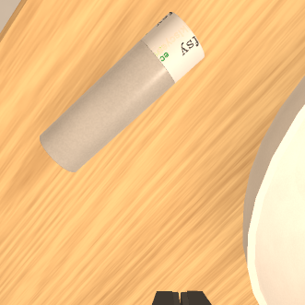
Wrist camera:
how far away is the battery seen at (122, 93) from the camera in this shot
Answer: 11.9 cm from the camera.
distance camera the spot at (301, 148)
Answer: 16.3 cm or so.
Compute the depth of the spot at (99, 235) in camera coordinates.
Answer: Looks like 16.3 cm.
